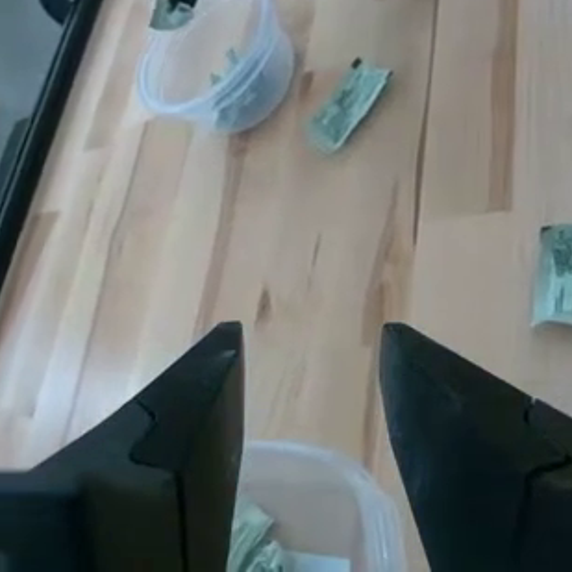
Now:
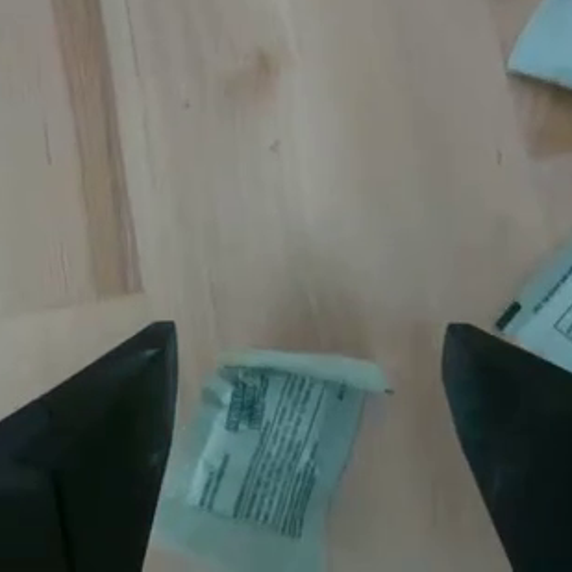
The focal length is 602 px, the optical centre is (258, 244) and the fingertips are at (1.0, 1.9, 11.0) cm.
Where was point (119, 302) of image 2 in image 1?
[498, 214]
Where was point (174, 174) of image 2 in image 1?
[538, 159]
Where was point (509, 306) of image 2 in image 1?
out of view
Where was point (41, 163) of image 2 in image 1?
[473, 152]
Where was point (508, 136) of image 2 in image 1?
out of view
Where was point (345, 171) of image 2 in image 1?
out of view
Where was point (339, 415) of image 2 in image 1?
out of view
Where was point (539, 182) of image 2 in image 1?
out of view
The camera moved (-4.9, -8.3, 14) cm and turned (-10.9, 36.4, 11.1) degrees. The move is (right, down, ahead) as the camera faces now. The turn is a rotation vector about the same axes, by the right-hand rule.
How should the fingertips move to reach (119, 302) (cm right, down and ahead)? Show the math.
Same point in image 1: (498, 214)
Lens distortion: small
Without the rotation = (498, 214) rotated by (10.9, -36.4, -11.1) degrees = (81, 89)
Disparity in y = 89 − 302 = -213 px
Pixels from centre = 89 − 244 = -155 px
Depth = (focal length × move down − pixels from centre × move ahead) / disparity = (602 × (-8.3) − (-155) × 14) / (-213) = (-4996.6 − (-2170)) / (-213) = -2826.6 / (-213) = 13.3 cm
Right of the camera = (x − centre x) × depth / focal length = (119 − 258) × 13.3 / 602 = -3.1 cm
Down from the camera = (y − centre y) × depth / focal length = (302 − 244) × 13.3 / 602 = 1.3 cm
From the fingertips = (right, down, depth) − fingertips = (-3.1, 1.3, 13.3) − (1.0, 1.9, 11.0) = (-4.1, -0.6, 2.3) cm
Between the fingers? no
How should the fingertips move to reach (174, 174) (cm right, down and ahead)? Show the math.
Same point in image 1: (538, 159)
Lens distortion: small
Without the rotation = (538, 159) rotated by (10.9, -36.4, -11.1) degrees = (108, 30)
Disparity in y = 30 − 174 = -144 px
Pixels from centre = 30 − 244 = -214 px
Depth = (focal length × move down − pixels from centre × move ahead) / disparity = (602 × (-8.3) − (-214) × 14) / (-144) = (-4996.6 − (-2996)) / (-144) = -2000.6 / (-144) = 13.9 cm
Right of the camera = (x − centre x) × depth / focal length = (174 − 258) × 13.9 / 602 = -1.9 cm
Down from the camera = (y − centre y) × depth / focal length = (174 − 244) × 13.9 / 602 = -1.6 cm
From the fingertips = (right, down, depth) − fingertips = (-1.9, -1.6, 13.9) − (1.0, 1.9, 11.0) = (-2.9, -3.5, 2.9) cm
Between the fingers? no
